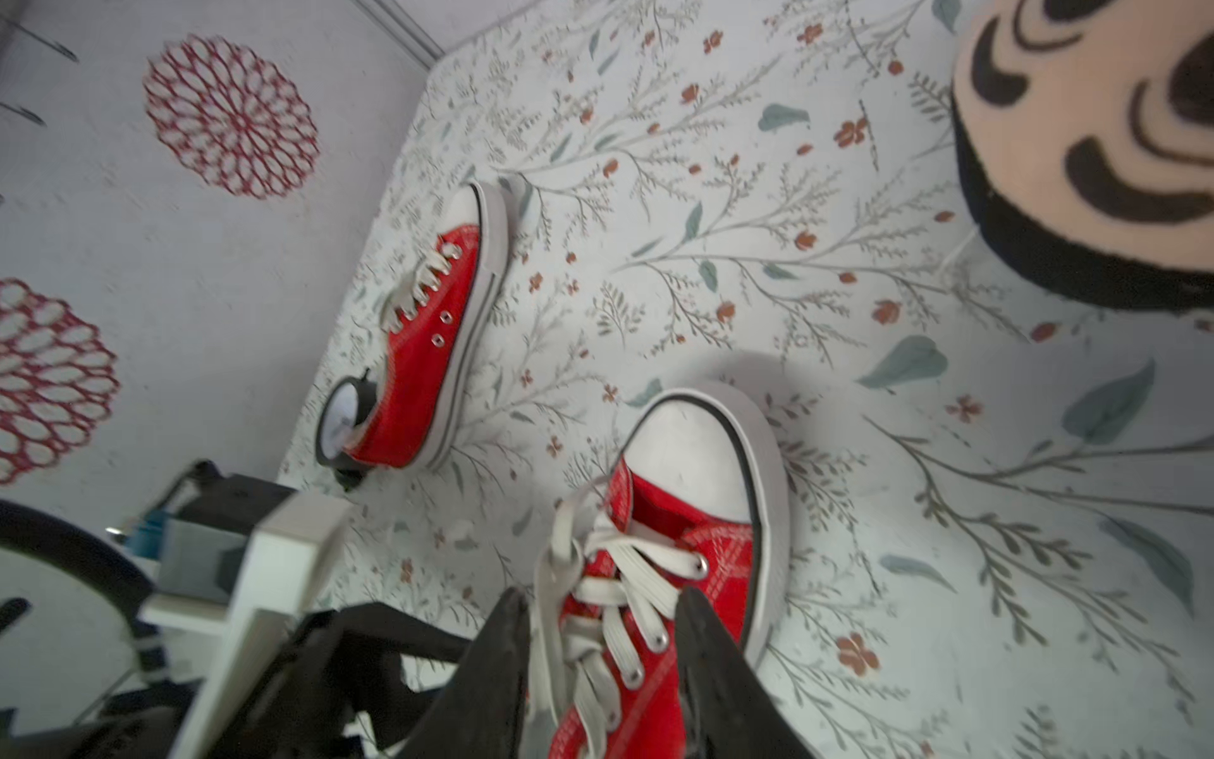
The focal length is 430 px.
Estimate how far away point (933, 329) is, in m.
0.18
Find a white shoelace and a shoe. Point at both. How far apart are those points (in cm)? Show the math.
White shoelace: pixel (566, 646), depth ≈ 17.8 cm
Shoe: pixel (440, 304), depth ≈ 34.8 cm
Difference across the image ≈ 19.8 cm
Depth difference = 34.8 - 17.8 = 17.0 cm
Distance = sqrt(difference across the image^2 + depth difference^2) = sqrt(19.8^2 + 17.0^2) = 26.1 cm
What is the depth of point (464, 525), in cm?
33.0
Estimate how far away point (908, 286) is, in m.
0.20
